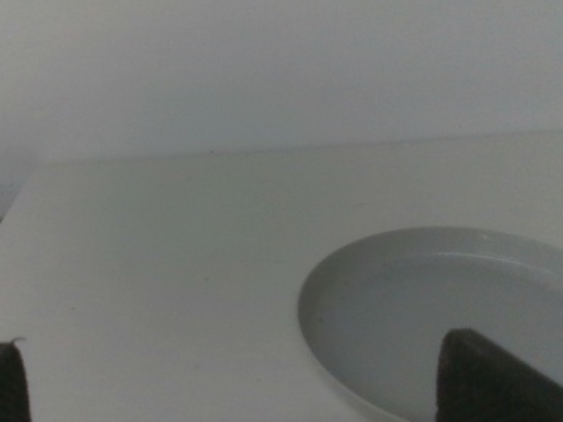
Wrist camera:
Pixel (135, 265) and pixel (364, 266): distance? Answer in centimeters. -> ~15.7 centimeters
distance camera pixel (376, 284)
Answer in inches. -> Close to 16.9 inches.
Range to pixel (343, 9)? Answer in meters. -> The depth is 0.583 meters.
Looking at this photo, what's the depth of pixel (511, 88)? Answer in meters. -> Depth: 0.629 meters.
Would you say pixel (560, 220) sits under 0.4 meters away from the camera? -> No.
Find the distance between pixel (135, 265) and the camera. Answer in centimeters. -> Estimated at 46.5 centimeters.
